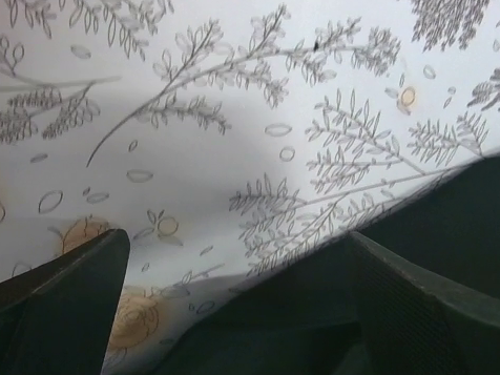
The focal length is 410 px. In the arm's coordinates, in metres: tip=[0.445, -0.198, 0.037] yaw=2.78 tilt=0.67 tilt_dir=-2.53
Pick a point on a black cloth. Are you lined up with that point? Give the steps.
Black cloth: at (276, 366)
Where the gripper would land, going straight down: (215, 222)
Offset right in the image ≈ 0.025 m
Offset up in the image ≈ -0.073 m
Image right, in the arm's axes = (cos(yaw), sin(yaw)) = (cos(2.78), sin(2.78)) = (-0.935, 0.354)
Image up, in the arm's axes = (-sin(yaw), cos(yaw)) = (-0.354, -0.935)
Move = offset right × image right + offset up × image up = 0.025 × (-0.935, 0.354) + (-0.073) × (-0.354, -0.935) = (0.002, 0.077) m
New position = tip + move = (0.445, -0.198) + (0.002, 0.077) = (0.447, -0.121) m
Distance to move = √(0.002² + 0.077²) = 0.077 m
Lined up (within 0.02 m)? 0.077 ≥ 0.02, so no
